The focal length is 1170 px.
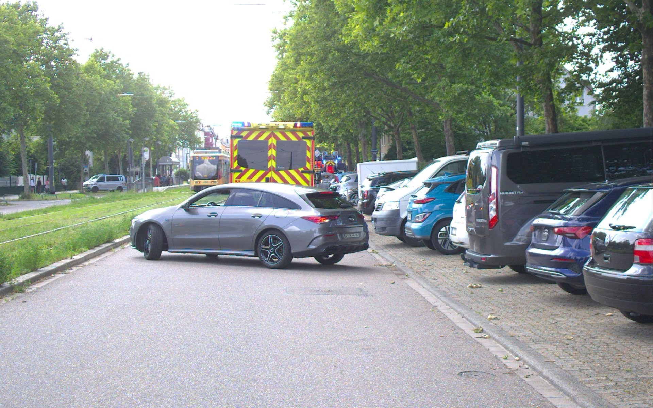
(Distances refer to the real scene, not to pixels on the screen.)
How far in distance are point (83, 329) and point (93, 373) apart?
253 centimetres

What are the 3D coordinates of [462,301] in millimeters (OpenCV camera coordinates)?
(1737, 1265, 14662)

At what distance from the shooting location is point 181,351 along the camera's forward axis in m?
10.3

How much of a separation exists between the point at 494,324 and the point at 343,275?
641cm

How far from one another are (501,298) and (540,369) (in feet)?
17.8

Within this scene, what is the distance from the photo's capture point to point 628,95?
118 feet

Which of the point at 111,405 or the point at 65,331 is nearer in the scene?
the point at 111,405

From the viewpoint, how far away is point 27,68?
7487 centimetres

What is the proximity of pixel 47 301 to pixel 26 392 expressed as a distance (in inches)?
227

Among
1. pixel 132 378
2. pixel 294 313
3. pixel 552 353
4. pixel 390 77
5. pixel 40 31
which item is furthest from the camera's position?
pixel 40 31

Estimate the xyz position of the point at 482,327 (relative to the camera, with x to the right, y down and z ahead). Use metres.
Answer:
(1.67, 1.33, 12.25)

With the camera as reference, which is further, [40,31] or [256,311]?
[40,31]

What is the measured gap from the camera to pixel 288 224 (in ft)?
63.8

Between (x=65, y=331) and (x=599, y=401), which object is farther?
(x=65, y=331)

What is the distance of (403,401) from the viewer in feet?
26.7

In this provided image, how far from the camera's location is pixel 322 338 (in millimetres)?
11273

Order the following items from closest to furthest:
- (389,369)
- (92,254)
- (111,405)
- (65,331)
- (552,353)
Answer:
(111,405), (389,369), (552,353), (65,331), (92,254)

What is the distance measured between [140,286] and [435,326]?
515 cm

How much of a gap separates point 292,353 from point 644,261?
3.18m

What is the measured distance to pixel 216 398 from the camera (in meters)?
8.19

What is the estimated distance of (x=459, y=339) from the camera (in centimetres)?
1139

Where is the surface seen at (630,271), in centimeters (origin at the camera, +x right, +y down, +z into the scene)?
(275, 63, 1044)

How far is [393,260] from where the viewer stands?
21.9 metres
